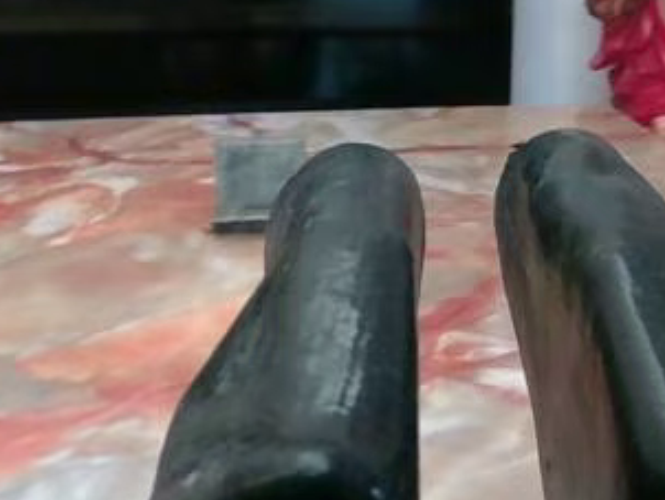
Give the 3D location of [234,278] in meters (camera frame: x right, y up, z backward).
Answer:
(-0.054, -0.017, -0.501)

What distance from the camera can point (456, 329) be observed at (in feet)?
1.426

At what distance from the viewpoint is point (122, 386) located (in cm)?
39.8

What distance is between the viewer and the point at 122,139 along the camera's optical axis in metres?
0.780

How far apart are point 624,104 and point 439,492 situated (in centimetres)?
89.3

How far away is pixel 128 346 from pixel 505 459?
7.57 inches

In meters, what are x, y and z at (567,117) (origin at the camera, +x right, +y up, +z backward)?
(0.222, 0.125, -0.835)

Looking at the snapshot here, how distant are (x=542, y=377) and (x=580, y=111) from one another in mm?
808

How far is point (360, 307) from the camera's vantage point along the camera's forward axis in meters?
0.070

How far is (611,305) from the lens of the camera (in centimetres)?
6.8

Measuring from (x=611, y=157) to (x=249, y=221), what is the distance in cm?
47.3

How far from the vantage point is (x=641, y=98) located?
108.7 centimetres

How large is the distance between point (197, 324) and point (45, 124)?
17.67 inches

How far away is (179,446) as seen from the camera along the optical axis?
7.4 centimetres

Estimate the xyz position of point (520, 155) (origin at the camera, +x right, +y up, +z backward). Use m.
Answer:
(0.020, 0.010, -0.096)

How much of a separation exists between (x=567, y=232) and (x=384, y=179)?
0.021 m

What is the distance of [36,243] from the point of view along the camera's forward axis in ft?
1.846

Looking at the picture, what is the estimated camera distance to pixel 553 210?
0.083 meters
